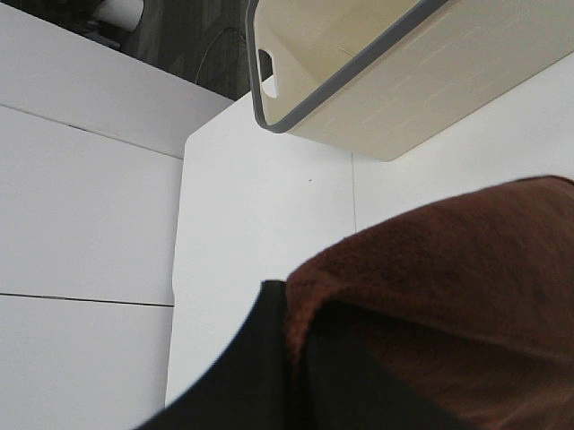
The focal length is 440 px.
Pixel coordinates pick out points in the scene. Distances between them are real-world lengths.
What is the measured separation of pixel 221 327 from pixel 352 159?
42.9 centimetres

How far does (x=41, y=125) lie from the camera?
100.2 centimetres

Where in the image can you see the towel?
(448,296)

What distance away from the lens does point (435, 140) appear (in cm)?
58.2

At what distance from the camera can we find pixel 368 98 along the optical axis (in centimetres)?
48.5

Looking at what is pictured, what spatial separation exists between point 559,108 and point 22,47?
1.104 meters

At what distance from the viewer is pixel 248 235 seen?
34.20 inches

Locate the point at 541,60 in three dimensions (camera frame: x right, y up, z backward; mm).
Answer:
(272, 143, -474)

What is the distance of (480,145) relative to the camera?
53.1 cm

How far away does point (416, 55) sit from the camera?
1.426 ft

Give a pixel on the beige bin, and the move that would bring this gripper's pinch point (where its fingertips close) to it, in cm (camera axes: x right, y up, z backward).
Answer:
[430,89], offset (16.0, 14.9, -36.9)

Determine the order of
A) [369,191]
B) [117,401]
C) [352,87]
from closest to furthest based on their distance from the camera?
[352,87] → [369,191] → [117,401]

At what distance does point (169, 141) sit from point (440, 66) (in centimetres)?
90.4

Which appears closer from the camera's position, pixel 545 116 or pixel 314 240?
pixel 545 116

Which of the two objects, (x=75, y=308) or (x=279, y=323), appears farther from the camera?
(x=75, y=308)

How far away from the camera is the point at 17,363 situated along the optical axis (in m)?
0.825

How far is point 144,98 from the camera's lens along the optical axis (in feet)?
4.098

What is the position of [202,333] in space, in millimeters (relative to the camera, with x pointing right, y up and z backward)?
(-172, -287, -921)

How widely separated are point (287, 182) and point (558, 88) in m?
0.449
